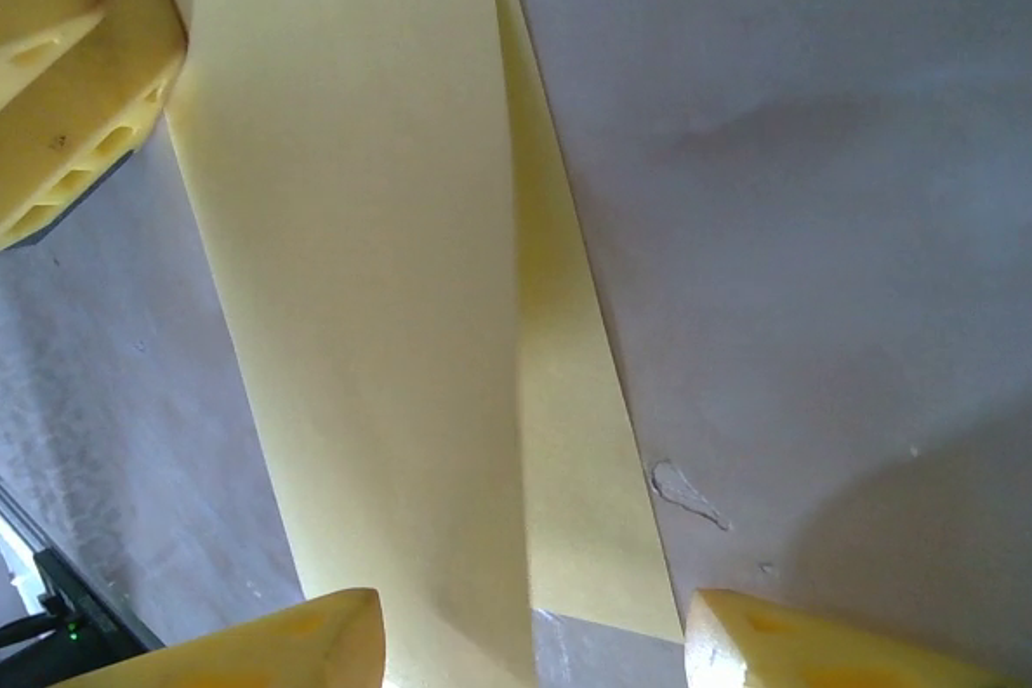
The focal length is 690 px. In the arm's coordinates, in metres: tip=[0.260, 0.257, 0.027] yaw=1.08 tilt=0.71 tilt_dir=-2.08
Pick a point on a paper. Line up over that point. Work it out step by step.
Paper: at (598, 570)
Spot straight below the gripper: (610, 557)
Error right in the picture ≈ -0.003 m
Error up in the picture ≈ -0.004 m
Picture right, in the arm's axes = (cos(yaw), sin(yaw)) = (cos(1.08), sin(1.08)) = (0.471, 0.882)
Picture up, in the arm's axes = (-sin(yaw), cos(yaw)) = (-0.882, 0.471)
Move = error right × picture right + error up × picture up = -0.003 × (0.471, 0.882) + (-0.004) × (-0.882, 0.471) = (0.002, -0.005) m
Target = tip + move = (0.260, 0.257) + (0.002, -0.005) = (0.262, 0.252) m
Length of the move = √(0.002² + (-0.005)²) = 0.005 m
Lined up before moving (within 0.02 m)? 0.005 < 0.02, so yes
